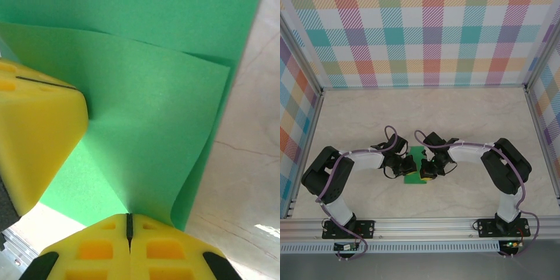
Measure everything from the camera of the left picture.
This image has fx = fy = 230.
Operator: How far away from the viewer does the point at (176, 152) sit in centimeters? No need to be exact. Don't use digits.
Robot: Seven centimetres
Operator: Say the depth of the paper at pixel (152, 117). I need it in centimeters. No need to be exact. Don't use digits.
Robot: Seven centimetres
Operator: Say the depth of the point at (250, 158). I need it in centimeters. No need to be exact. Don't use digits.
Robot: Six centimetres
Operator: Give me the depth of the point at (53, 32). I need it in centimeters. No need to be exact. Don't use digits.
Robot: Seven centimetres
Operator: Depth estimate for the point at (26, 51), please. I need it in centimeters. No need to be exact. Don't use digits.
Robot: Eight centimetres
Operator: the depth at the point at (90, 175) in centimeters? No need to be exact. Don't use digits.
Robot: Ten centimetres
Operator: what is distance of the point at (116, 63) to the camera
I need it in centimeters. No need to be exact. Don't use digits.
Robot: Seven centimetres
